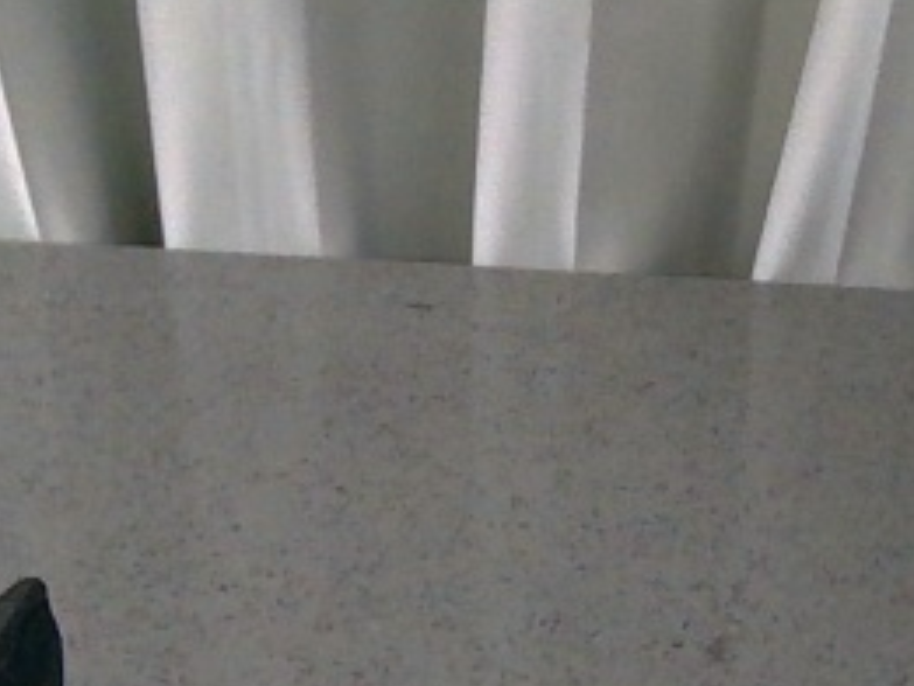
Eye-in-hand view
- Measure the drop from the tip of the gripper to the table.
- 26.3 cm
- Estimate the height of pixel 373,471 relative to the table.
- 0.0 cm
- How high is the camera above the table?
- 33.6 cm
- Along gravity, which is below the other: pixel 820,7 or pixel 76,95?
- pixel 76,95
